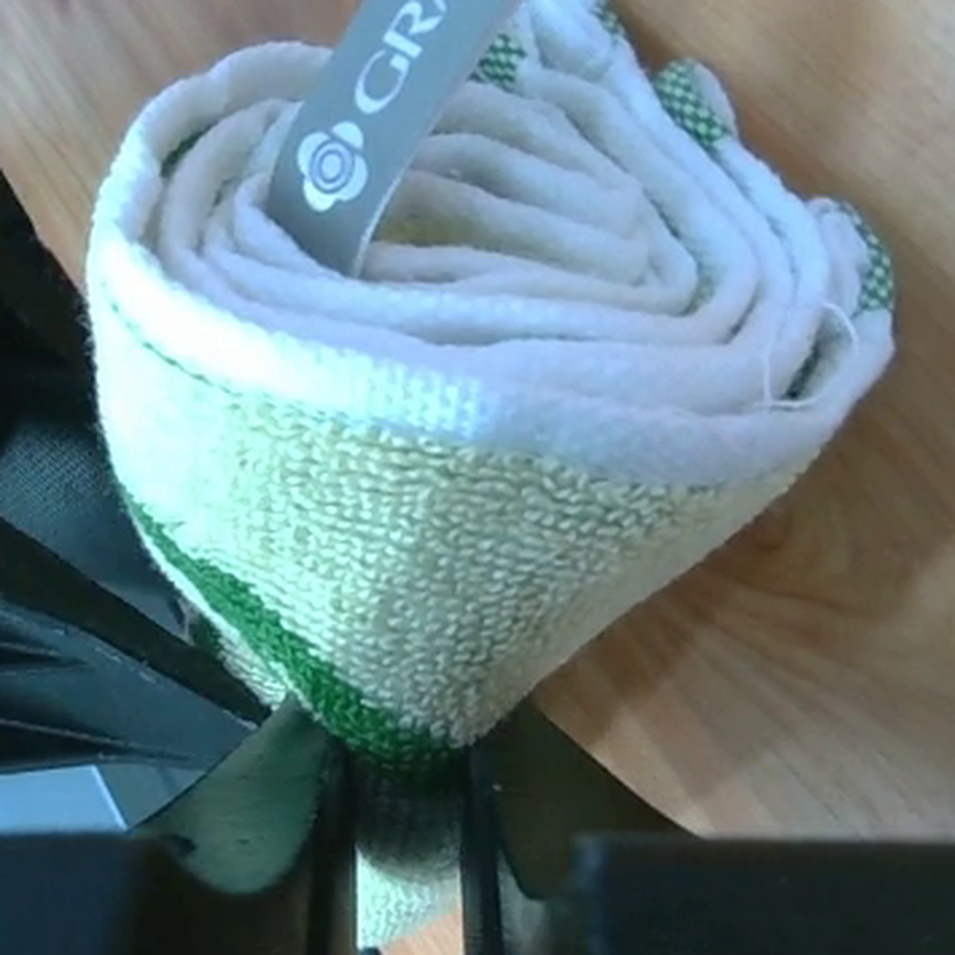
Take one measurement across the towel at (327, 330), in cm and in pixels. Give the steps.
Physical size ≈ 6.3 cm
Opposite edges: (118, 157), (646, 594)
Size in the image = √((646 − 118)² + (594 − 157)²) = 685 px
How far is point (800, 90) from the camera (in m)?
0.105
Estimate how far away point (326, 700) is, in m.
0.101
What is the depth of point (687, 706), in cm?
14.2
